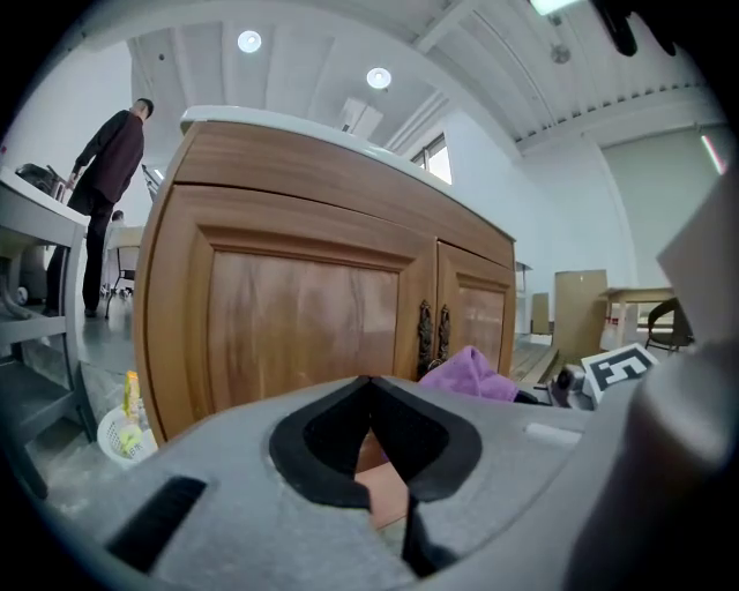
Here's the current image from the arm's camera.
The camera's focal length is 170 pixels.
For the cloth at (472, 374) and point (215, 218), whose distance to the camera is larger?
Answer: the cloth at (472, 374)
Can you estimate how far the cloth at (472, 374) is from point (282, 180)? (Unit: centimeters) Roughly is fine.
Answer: 23 centimeters
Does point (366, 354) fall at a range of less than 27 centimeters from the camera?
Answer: yes
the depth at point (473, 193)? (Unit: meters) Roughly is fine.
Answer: 2.48 meters
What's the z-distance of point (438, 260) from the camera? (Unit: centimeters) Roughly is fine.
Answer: 20 centimeters
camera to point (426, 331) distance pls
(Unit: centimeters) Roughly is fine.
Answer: 18 centimeters
